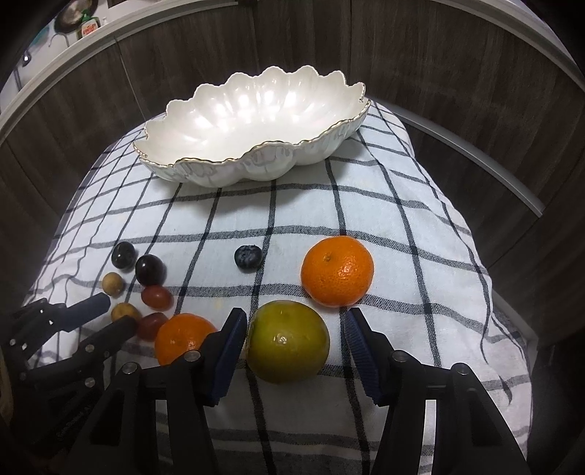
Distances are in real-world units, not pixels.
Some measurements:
Euclidean pixel x=288, y=87–pixel x=487, y=304 - 381 mm
distance camera to pixel x=487, y=304 - 123 mm
measured distance pixel x=246, y=413 to pixel x=373, y=266 - 124 mm
depth reading for pixel x=288, y=87 - 290 mm
camera range to pixel x=246, y=413 - 113 mm
viewer distance to pixel x=430, y=215 - 175 mm
pixel x=373, y=266 or pixel x=431, y=92 in front - Pixel x=373, y=266
pixel x=413, y=343 z-depth - 120 mm
